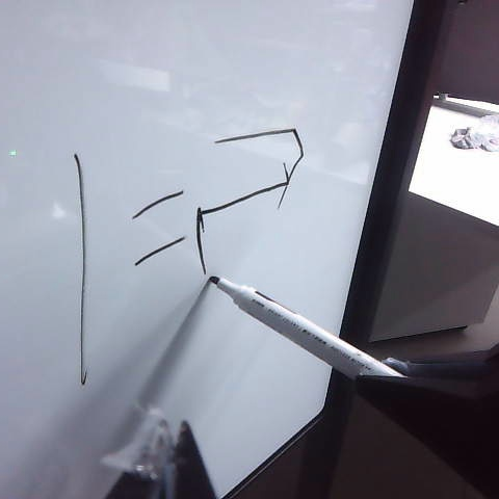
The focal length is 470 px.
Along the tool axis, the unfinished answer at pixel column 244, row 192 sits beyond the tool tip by 8 inches.
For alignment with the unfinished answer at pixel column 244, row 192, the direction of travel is right.
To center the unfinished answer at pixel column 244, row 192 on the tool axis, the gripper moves 1 inch to the right and 1 inch down.
